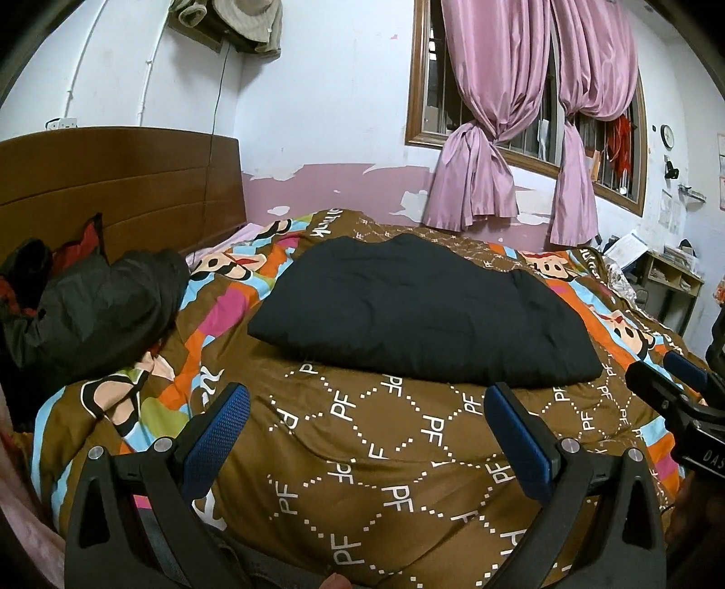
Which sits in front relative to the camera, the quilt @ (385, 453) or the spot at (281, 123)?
The quilt @ (385, 453)
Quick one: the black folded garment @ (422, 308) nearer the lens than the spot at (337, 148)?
Yes
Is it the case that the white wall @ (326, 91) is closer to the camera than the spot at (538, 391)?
No
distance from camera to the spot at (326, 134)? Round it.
About 120 cm
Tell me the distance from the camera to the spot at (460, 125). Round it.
About 113 cm
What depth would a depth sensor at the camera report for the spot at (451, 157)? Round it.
About 116 cm
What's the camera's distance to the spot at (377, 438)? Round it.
About 27 cm
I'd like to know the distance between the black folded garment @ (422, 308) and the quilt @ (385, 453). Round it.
About 17 cm
